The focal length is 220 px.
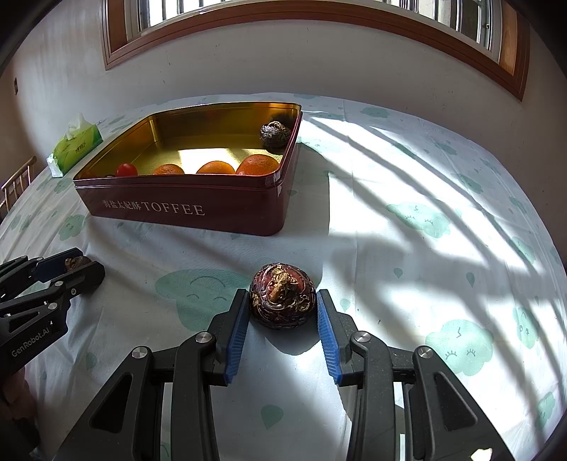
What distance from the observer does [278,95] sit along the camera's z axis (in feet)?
1.363

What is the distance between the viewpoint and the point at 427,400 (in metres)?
0.041

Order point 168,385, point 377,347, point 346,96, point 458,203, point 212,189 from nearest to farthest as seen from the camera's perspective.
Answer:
point 377,347 < point 168,385 < point 212,189 < point 458,203 < point 346,96

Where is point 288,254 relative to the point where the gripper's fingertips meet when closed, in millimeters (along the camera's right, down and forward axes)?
(3, -27, 20)

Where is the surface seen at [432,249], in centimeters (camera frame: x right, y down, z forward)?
(12.6, 0.8, 15.2)

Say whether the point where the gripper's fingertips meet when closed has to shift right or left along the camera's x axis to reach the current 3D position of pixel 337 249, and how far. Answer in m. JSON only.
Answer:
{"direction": "right", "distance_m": 0.038}

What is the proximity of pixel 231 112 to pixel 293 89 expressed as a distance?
0.382 metres

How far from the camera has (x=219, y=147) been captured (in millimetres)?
253

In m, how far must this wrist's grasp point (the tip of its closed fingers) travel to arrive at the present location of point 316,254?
0.041

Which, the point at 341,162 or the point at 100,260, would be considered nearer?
the point at 100,260

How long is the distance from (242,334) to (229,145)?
0.768 feet

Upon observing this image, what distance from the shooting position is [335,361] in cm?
7.1

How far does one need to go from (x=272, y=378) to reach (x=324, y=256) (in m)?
0.087

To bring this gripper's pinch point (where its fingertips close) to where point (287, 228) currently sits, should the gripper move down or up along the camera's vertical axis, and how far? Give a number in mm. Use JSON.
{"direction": "up", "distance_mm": 46}

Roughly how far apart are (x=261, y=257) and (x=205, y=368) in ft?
0.302

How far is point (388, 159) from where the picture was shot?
0.242 metres

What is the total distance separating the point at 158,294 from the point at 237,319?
7.4 centimetres

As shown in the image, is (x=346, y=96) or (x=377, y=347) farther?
(x=346, y=96)

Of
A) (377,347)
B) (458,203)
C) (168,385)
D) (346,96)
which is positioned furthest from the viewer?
(346,96)

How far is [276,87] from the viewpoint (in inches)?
20.38

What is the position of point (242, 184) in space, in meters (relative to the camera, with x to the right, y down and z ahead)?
(-0.024, -0.034, 0.128)

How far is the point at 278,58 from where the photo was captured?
449mm

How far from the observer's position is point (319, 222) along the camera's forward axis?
0.169m

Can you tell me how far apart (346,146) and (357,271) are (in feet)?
0.615

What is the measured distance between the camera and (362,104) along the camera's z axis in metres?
0.390

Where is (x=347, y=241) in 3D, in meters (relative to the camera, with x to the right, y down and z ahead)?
(0.048, 0.000, 0.157)

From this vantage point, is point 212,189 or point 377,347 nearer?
point 377,347
